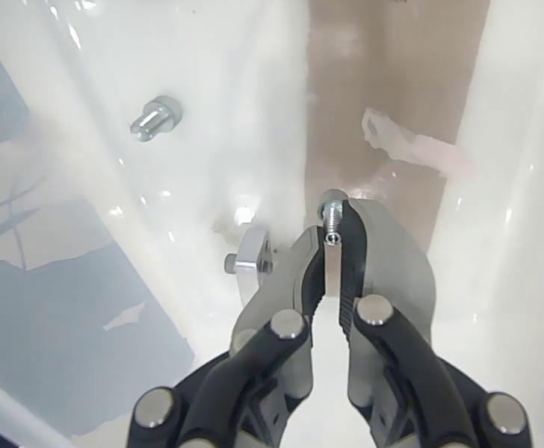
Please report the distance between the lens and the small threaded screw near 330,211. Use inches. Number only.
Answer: 4.9
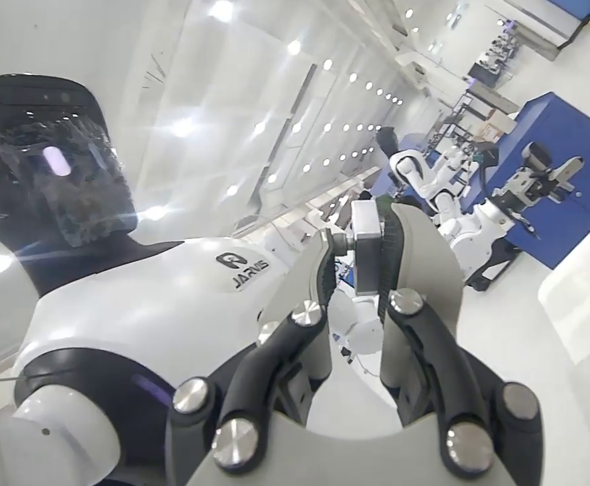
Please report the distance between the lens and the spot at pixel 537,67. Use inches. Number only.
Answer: 185.0
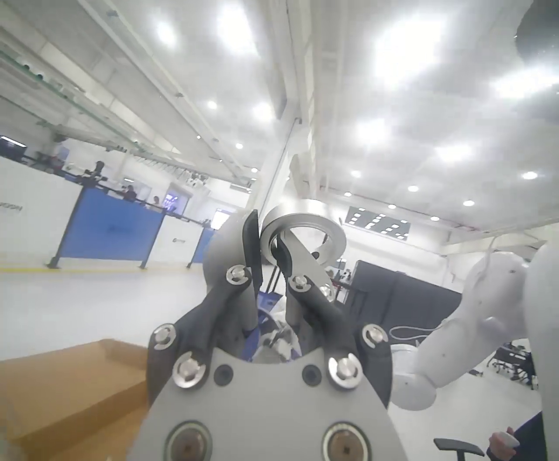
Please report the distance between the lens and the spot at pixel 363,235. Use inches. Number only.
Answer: 294.9
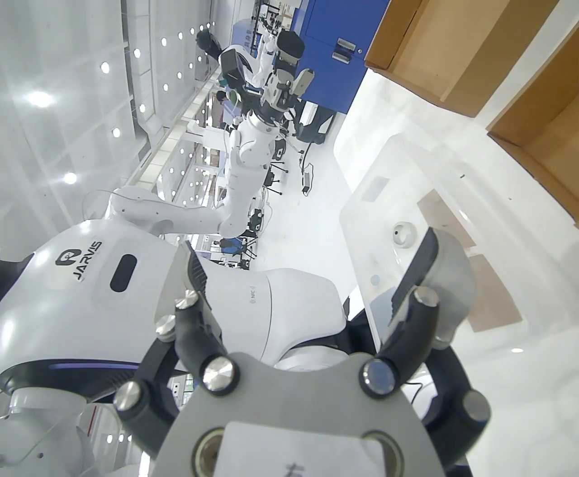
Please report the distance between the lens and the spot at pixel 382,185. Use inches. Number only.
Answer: 15.7
